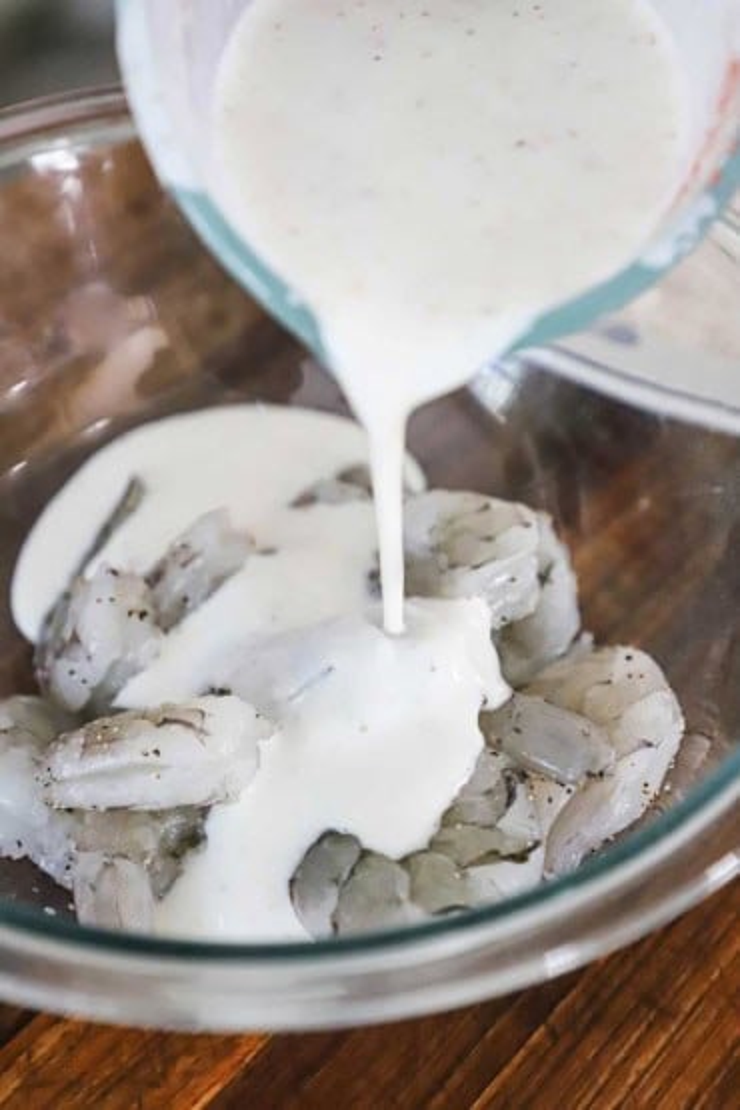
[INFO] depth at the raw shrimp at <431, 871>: 499 millimetres
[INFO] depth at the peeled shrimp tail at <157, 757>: 501 millimetres
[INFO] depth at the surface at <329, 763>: 524 millimetres
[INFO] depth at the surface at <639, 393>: 613 millimetres
